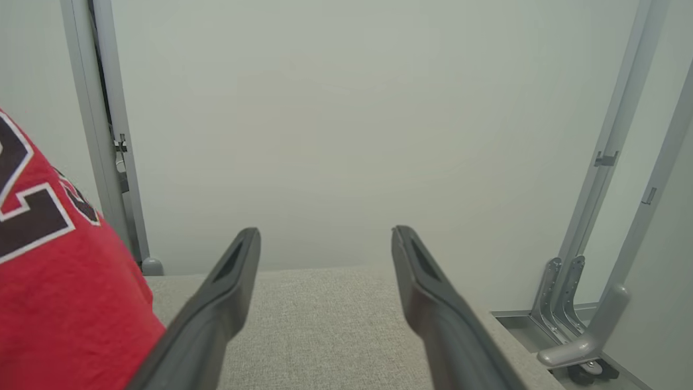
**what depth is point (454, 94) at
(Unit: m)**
Estimated at 0.652 m.

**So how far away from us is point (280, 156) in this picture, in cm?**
Roughly 63.4 cm from the viewpoint.

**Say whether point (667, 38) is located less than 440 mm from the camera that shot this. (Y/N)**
N

